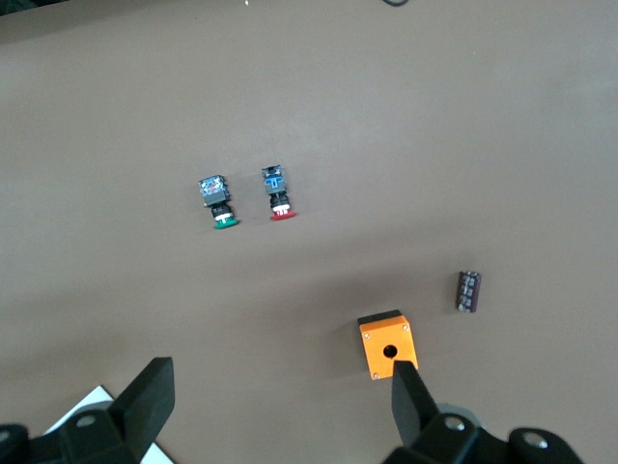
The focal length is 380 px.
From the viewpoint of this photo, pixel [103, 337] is 0.626 m away.
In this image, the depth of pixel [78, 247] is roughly 0.607 m.
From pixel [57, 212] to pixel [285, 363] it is 0.448 m.
